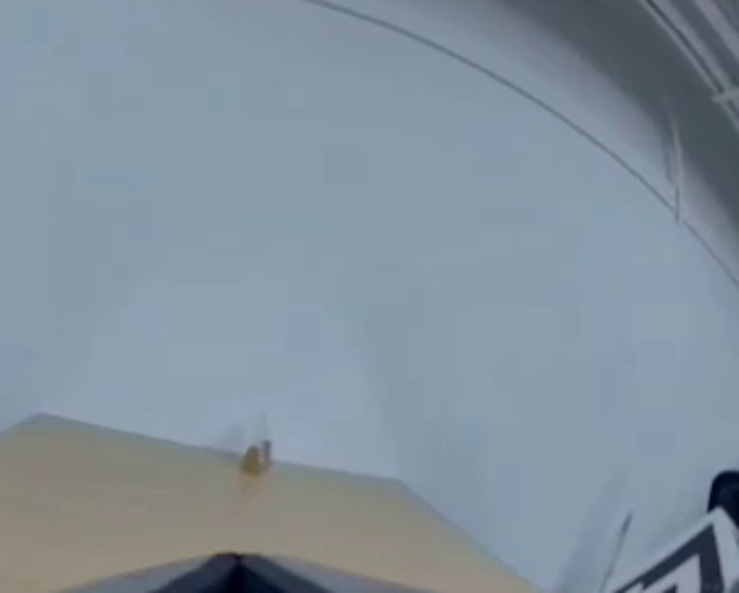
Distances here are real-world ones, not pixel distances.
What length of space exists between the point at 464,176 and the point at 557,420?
807mm

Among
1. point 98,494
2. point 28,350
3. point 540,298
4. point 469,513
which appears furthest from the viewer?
point 540,298

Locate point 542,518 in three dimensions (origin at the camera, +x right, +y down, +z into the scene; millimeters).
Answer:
(654, 713, 1187)

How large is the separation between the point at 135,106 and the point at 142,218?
30.1 cm

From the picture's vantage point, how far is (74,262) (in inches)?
25.73

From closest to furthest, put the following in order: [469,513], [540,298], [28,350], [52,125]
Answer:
[28,350] → [52,125] → [469,513] → [540,298]

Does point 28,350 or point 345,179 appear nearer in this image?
point 28,350

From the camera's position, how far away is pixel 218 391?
0.767 m

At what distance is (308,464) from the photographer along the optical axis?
845 mm

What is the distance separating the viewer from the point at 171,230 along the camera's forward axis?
76.2 centimetres

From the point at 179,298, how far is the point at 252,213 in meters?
0.267

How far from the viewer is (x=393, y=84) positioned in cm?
107.1

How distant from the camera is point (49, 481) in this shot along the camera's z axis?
33.4 centimetres

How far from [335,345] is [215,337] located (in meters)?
0.289

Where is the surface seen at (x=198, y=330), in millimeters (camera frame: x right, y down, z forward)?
(-375, 68, 764)

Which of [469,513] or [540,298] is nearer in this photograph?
[469,513]

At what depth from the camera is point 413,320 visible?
100.3cm

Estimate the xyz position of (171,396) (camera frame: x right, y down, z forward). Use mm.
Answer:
(-431, 219, 718)

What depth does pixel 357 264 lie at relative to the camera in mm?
949

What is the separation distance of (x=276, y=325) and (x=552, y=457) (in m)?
1.023

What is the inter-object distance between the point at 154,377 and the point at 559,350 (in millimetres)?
1215

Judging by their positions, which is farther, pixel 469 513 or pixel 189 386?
pixel 469 513

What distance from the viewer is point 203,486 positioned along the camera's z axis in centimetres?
52.7
